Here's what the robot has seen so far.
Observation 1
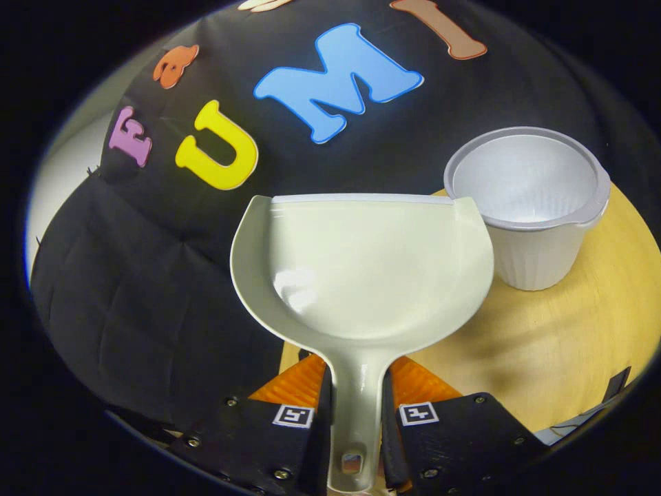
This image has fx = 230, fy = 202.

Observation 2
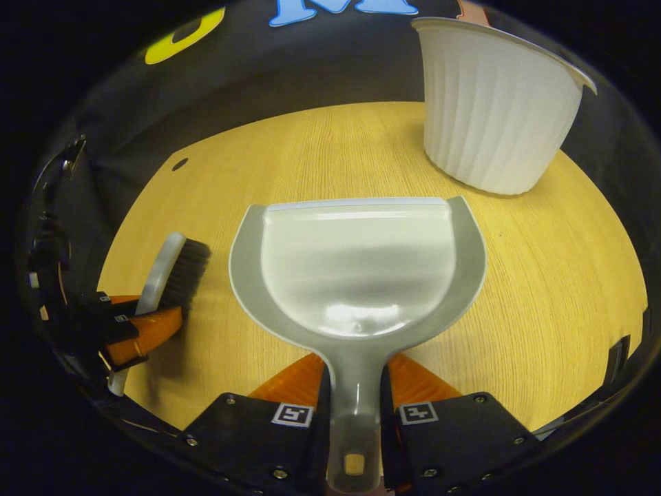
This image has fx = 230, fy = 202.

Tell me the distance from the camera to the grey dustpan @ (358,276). approximately 171 mm
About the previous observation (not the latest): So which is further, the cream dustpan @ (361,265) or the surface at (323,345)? the cream dustpan @ (361,265)
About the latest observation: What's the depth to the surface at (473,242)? approximately 148 mm
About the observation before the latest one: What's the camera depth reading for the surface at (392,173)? approximately 582 mm
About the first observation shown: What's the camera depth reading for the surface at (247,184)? approximately 619 mm
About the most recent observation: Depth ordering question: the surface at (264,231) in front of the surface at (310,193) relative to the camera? yes
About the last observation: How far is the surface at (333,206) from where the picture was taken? approximately 192 mm
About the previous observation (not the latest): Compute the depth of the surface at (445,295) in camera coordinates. approximately 150 mm
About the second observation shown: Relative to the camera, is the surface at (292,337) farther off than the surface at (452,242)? no
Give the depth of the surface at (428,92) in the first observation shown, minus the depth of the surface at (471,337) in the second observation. 254 mm
